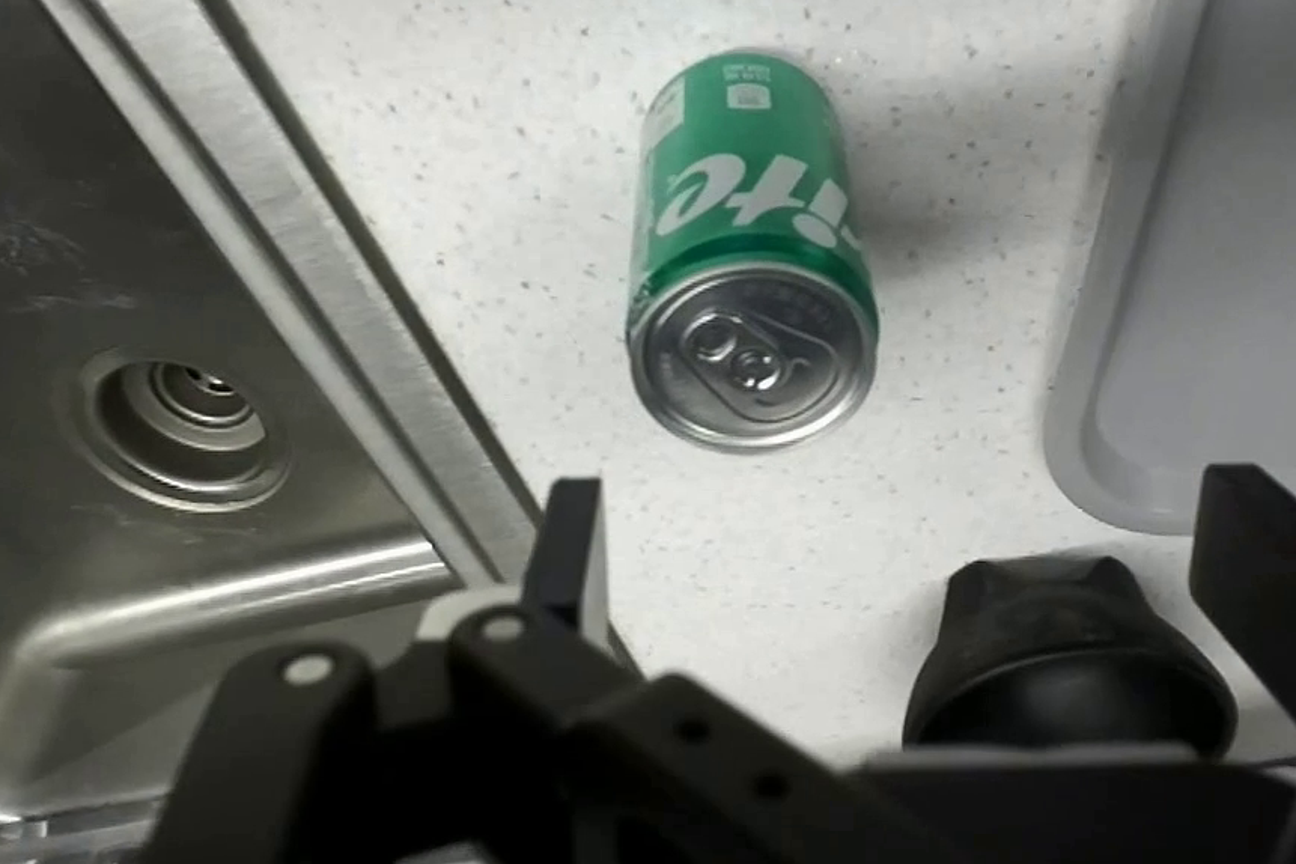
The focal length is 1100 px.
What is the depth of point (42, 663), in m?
0.644
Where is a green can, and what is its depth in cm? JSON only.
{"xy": [754, 315], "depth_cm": 23.2}
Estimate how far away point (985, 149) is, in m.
0.320
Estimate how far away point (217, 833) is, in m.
0.085
